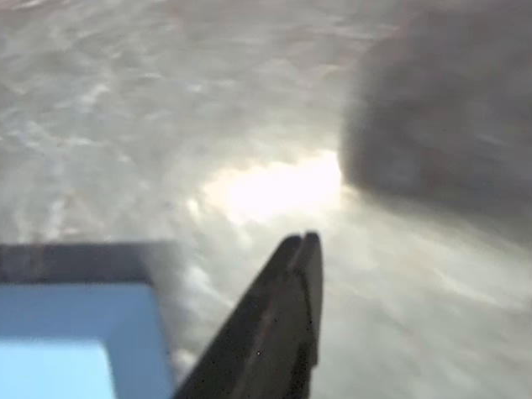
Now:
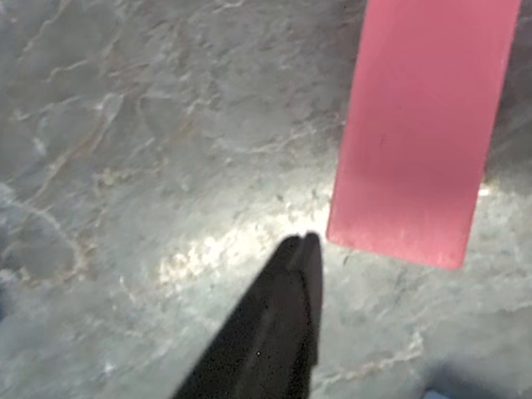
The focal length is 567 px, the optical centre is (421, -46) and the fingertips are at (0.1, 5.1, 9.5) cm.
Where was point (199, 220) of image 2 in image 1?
[407, 351]
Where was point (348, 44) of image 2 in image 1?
out of view
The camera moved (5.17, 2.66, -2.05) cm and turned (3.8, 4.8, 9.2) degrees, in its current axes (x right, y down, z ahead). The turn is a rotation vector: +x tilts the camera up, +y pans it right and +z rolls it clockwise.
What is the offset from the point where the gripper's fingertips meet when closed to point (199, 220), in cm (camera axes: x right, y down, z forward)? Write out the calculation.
Same point in image 1: (407, 351)
Lens distortion: small
Corrected for the turn = (407, 351) rotated by (-3.8, -4.8, -9.2) degrees = (428, 411)
Shift in x = 428 − 199 = 229 px
Pixels from centre = 428 − 421 = 7 px
Depth = (focal length × move right − pixels from centre × move ahead) / shift = (567 × 5.17 − 7 × (-2.05)) / 229 = (2931.39 − (-14.35)) / 229 = 2945.74 / 229 = 12.9 cm
Right of the camera ≈ -5.0 cm
Down from the camera ≈ 5.6 cm
Offset = (right, down, depth) − fingertips = (-5.0, 5.6, 12.9) − (0.1, 5.1, 9.5) = (-5.1, 0.5, 3.4) cm
If I closed now, would that point be between the fingertips? no
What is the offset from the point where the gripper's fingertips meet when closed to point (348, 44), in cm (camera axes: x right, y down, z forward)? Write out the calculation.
Same point in image 1: out of view, so can't triangulate
Estimated depth ≈ 12.5 cm
Right of the camera = (x − centre x) × depth / focal length = (348 − 421) × 12.5 / 567 = -1.6 cm
Down from the camera = (y − centre y) × depth / focal length = (44 − (-46)) × 12.5 / 567 = 2.0 cm
Offset = (right, down, depth) − fingertips = (-1.6, 2.0, 12.5) − (0.1, 5.1, 9.5) = (-1.7, -3.1, 3.0) cm
If I closed now, would that point be between the fingertips? no
